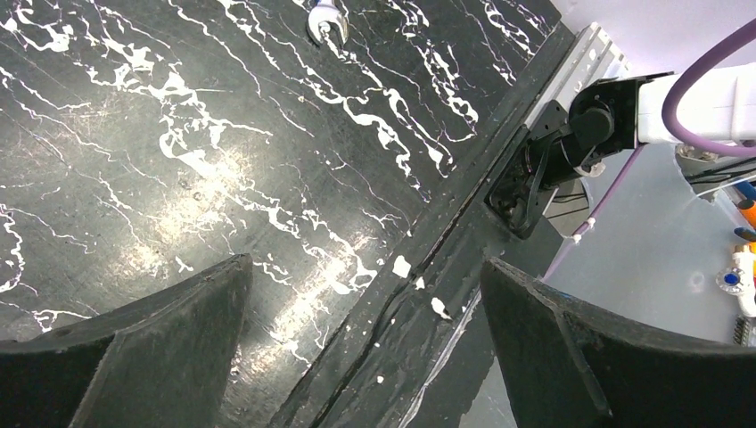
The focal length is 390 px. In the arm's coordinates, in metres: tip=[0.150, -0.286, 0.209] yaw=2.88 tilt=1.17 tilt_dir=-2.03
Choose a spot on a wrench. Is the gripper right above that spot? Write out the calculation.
Wrench: at (326, 17)
Going straight down, the gripper lands at: (269, 291)
Offset right in the image ≈ 0.035 m
Offset up in the image ≈ 0.273 m
Image right, in the arm's axes = (cos(yaw), sin(yaw)) = (cos(2.88), sin(2.88)) = (-0.966, 0.259)
Image up, in the arm's axes = (-sin(yaw), cos(yaw)) = (-0.259, -0.966)
Move = offset right × image right + offset up × image up = 0.035 × (-0.966, 0.259) + 0.273 × (-0.259, -0.966) = (-0.105, -0.255) m
New position = tip + move = (0.150, -0.286) + (-0.105, -0.255) = (0.045, -0.541) m
Distance to move = √((-0.105)² + (-0.255)²) = 0.276 m
Lined up (within 0.02 m)? 0.276 ≥ 0.02, so no
